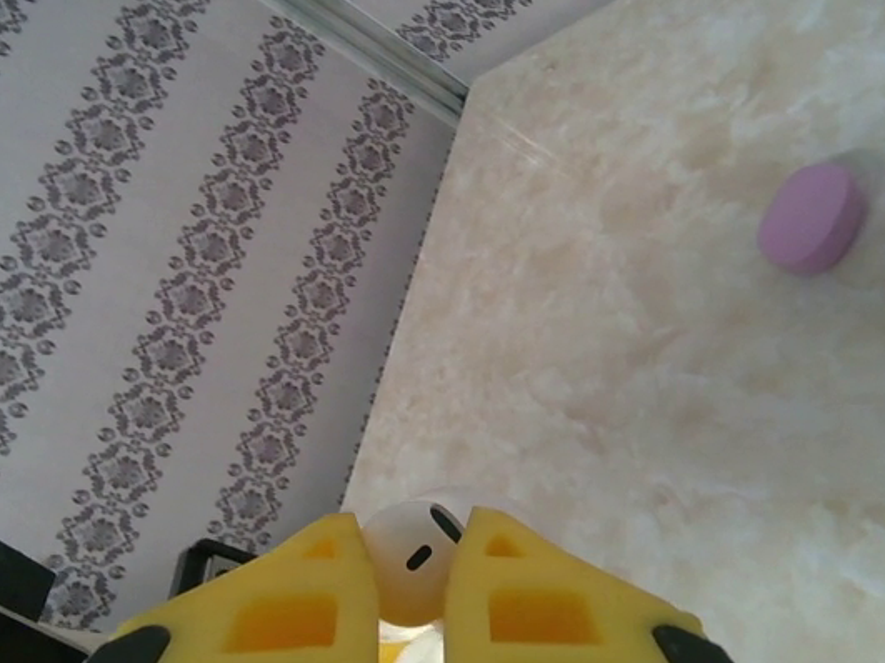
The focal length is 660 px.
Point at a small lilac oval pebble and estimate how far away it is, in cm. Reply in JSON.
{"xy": [807, 232], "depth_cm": 34.2}
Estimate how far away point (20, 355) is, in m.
0.589
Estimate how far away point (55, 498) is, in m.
0.598
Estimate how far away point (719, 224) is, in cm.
42.1
